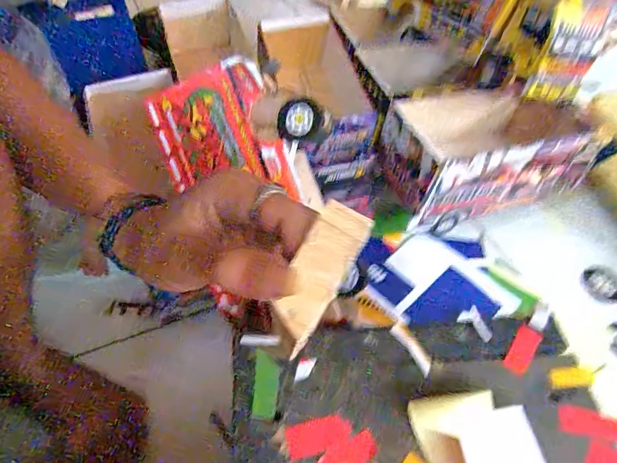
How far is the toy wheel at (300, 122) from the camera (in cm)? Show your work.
Opposite edges: (277, 118), (324, 118)
Real size ~ 5.4 cm
Size in the image = 324 - 277 = 47 px
Focal length ~ 390 px
Depth = focal length * real size / size in the image = 390 * 5.4 / 47 = 44.8 cm
